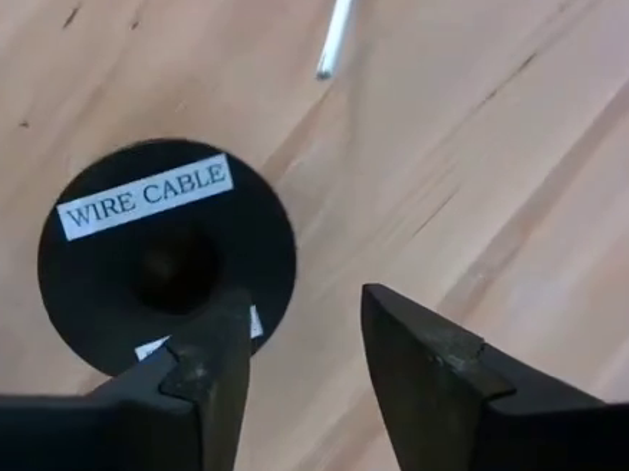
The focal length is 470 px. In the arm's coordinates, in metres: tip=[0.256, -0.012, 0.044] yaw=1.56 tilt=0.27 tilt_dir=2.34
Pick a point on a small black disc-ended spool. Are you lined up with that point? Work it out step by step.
Small black disc-ended spool: at (167, 230)
Going straight down, the gripper lands at: (279, 281)
Gap right in the image ≈ -0.031 m
Gap up in the image ≈ 0.016 m
Image right, in the arm's axes = (cos(yaw), sin(yaw)) = (cos(1.56), sin(1.56)) = (0.011, 1.000)
Image up, in the arm's axes = (-sin(yaw), cos(yaw)) = (-1.000, 0.011)
Move = gap right × image right + gap up × image up = -0.031 × (0.011, 1.000) + 0.016 × (-1.000, 0.011) = (-0.016, -0.031) m
Goal = tip + move = (0.256, -0.012) + (-0.016, -0.031) = (0.240, -0.043) m
Length of the move = √((-0.016)² + (-0.031)²) = 0.035 m
Lined up (within 0.02 m)? 0.035 ≥ 0.02, so no
